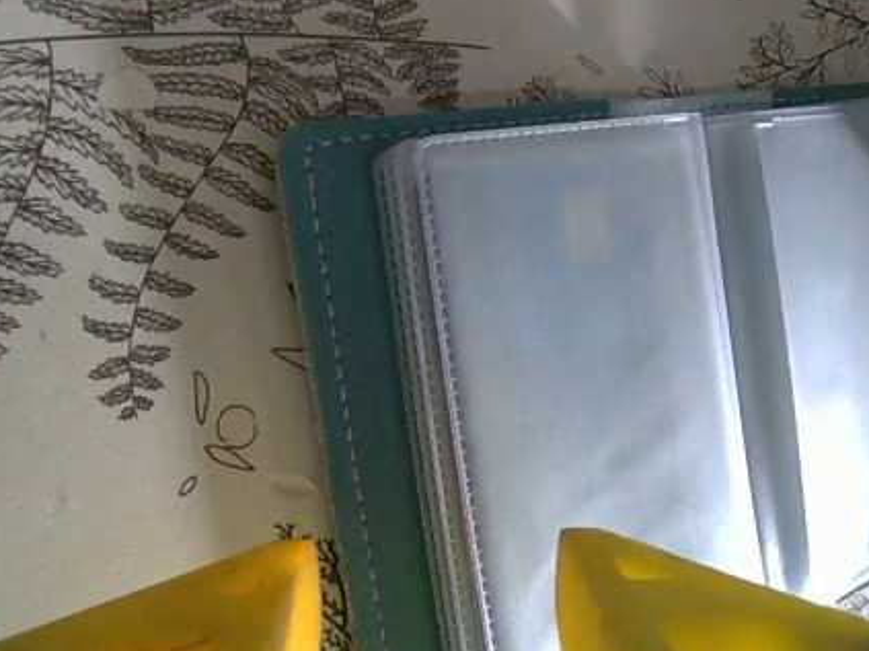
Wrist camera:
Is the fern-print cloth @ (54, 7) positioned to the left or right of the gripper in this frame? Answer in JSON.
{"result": "left"}

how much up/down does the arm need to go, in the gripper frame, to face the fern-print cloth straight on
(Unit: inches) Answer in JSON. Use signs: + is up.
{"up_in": 2.3}

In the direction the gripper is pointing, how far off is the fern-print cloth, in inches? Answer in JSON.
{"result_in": 1.4}

